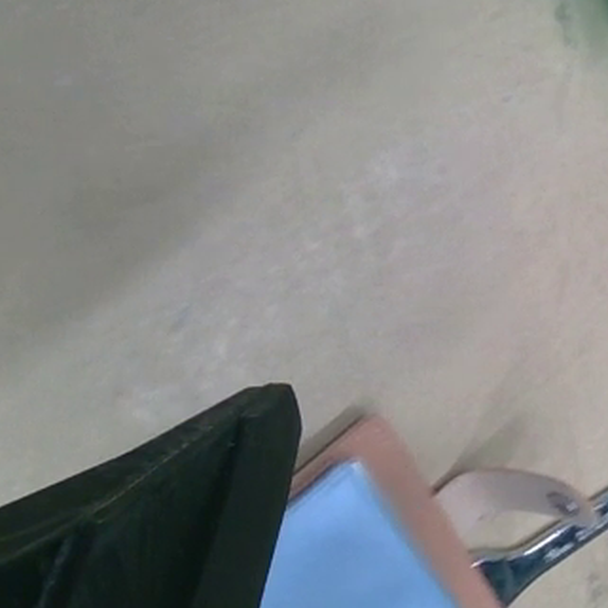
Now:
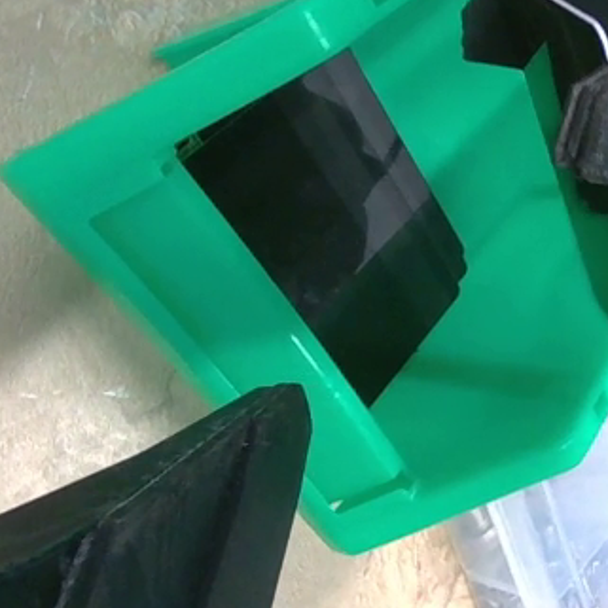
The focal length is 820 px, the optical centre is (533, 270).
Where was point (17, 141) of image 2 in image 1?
out of view
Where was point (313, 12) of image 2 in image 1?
out of view
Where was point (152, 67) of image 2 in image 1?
out of view
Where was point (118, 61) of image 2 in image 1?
out of view
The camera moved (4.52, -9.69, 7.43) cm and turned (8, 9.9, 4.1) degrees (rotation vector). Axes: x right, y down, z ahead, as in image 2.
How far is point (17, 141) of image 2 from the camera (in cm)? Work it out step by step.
In image 1: out of view, so can't triangulate
Depth: about 17.3 cm
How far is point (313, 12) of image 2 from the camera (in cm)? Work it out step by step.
In image 1: out of view, so can't triangulate
Depth: about 13.9 cm
